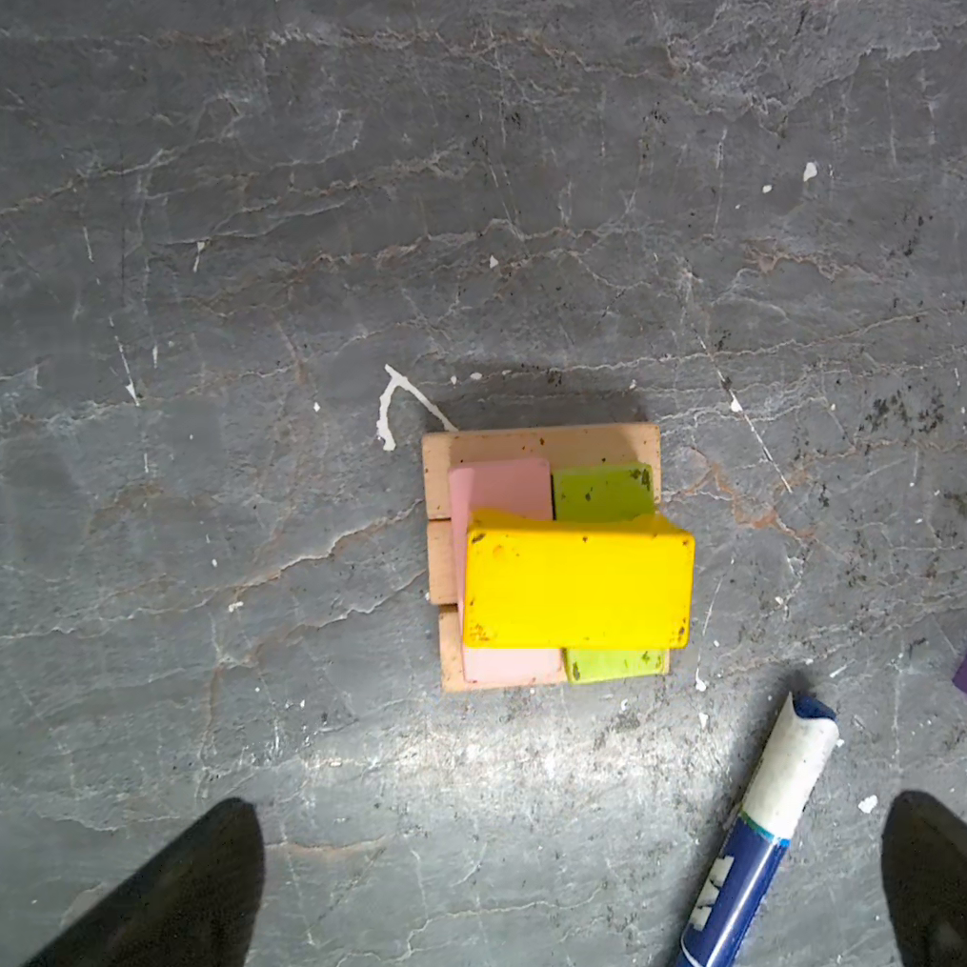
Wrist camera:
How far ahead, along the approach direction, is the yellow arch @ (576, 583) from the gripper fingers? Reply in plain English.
The remaining forward travel before the fingers are even with the yellow arch @ (576, 583) is 0.068 m.
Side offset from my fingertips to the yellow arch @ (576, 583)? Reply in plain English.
The sideways correction needed to align the end effector with the yellow arch @ (576, 583) is 0.002 m to the right.
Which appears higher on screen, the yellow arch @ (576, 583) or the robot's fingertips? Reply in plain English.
The yellow arch @ (576, 583) is higher in the picture.
